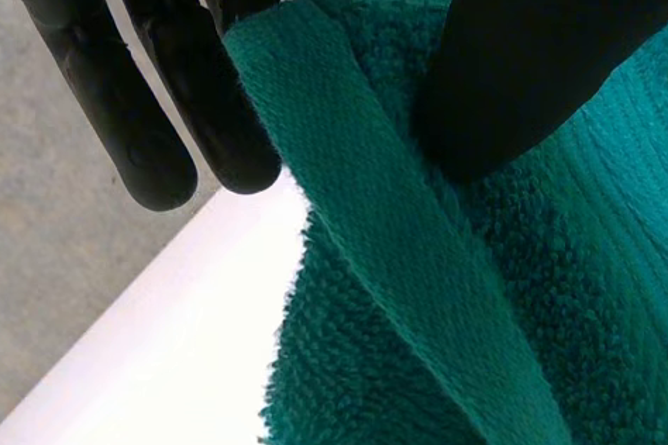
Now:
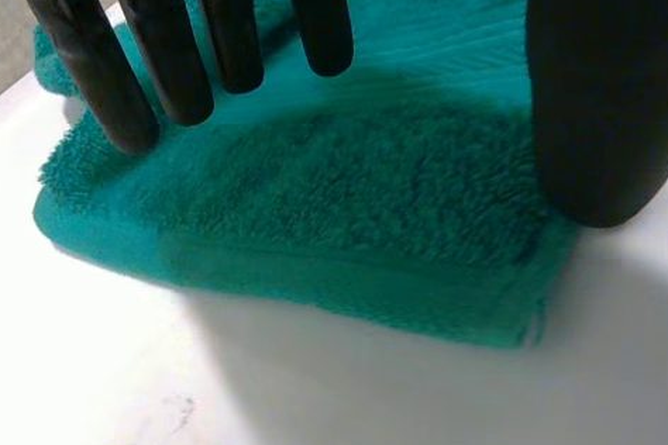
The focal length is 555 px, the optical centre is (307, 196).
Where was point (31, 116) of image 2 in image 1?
[178, 340]
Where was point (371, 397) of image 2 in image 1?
out of view
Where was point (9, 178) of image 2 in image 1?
[183, 422]
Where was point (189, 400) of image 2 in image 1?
out of view
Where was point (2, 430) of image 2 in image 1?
out of view
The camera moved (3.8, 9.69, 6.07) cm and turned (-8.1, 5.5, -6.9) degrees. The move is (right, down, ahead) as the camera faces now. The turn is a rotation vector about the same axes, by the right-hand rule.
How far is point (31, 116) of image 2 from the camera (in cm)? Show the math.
In image 1: (178, 340)
Lens distortion: small
Without the rotation = (178, 340) rotated by (8.1, -5.5, 6.9) degrees = (112, 242)
Parallax in y = 242 - 116 = 126 px
Pixels from centre = 242 - 196 = 46 px
Depth = (focal length * move down - pixels from centre * move ahead) / parallax = (555 * 9.69 - 46 * 6.07) / 126 = (5377.95 - 279.22) / 126 = 5098.73 / 126 = 40.5 cm
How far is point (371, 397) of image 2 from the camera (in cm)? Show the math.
In image 1: out of view, so can't triangulate
Depth by eye ~ 10.1 cm
